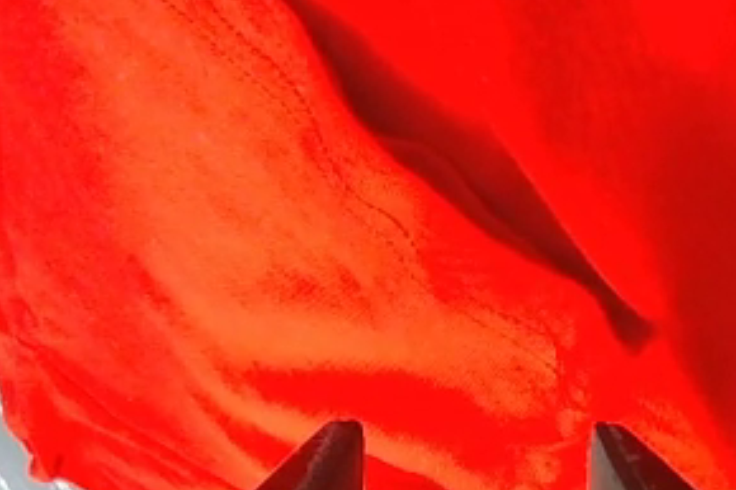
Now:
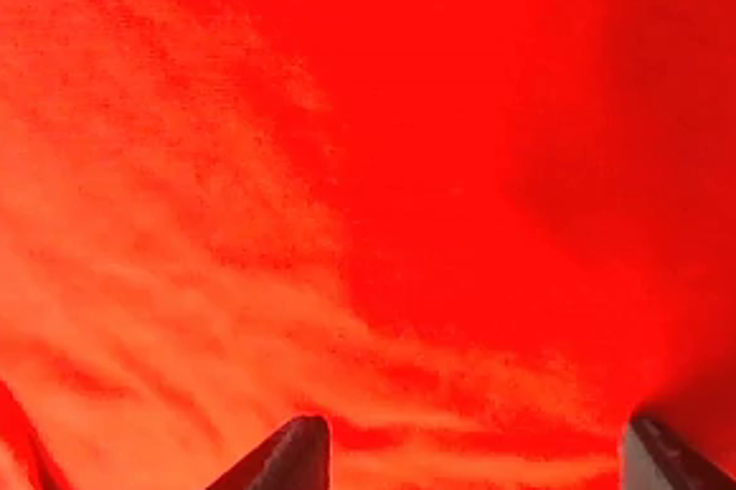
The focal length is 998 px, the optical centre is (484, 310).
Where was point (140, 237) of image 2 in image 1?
out of view
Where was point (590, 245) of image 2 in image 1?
out of view
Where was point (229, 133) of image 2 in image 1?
out of view
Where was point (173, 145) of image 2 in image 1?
out of view
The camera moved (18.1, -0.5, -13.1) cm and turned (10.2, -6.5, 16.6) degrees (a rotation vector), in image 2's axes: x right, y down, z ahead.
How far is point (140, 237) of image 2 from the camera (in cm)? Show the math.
Same point in image 1: out of view, so can't triangulate
Depth by eye: about 18.6 cm
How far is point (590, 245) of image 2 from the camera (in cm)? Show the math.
Same point in image 1: out of view, so can't triangulate
Depth by eye: about 12.9 cm
